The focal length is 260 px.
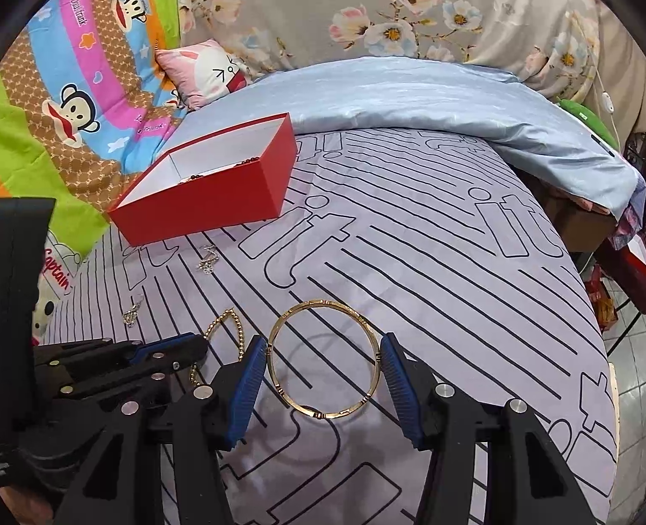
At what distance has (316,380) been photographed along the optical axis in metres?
0.148

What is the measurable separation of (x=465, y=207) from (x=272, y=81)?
0.986 meters

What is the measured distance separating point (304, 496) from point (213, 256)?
0.219 m

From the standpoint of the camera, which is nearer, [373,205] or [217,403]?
[217,403]

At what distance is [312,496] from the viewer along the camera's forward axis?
0.322 feet

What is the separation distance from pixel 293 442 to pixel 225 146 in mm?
410

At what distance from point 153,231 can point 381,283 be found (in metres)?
0.271

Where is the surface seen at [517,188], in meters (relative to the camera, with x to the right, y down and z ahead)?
(0.233, -0.093, 0.244)

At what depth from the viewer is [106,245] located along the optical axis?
320 mm

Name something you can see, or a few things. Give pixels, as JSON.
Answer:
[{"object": "gold bangle", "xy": [325, 360]}]

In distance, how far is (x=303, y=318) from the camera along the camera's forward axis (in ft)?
0.591

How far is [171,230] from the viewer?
0.273 meters

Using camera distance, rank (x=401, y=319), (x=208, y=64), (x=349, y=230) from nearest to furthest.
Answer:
(x=401, y=319), (x=349, y=230), (x=208, y=64)

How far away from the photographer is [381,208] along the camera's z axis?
0.245m

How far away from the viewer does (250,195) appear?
24.3 cm

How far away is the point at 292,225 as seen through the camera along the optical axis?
0.819ft

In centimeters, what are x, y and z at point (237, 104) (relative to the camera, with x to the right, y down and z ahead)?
(-24.6, -45.8, 62.9)

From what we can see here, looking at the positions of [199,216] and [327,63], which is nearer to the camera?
[199,216]
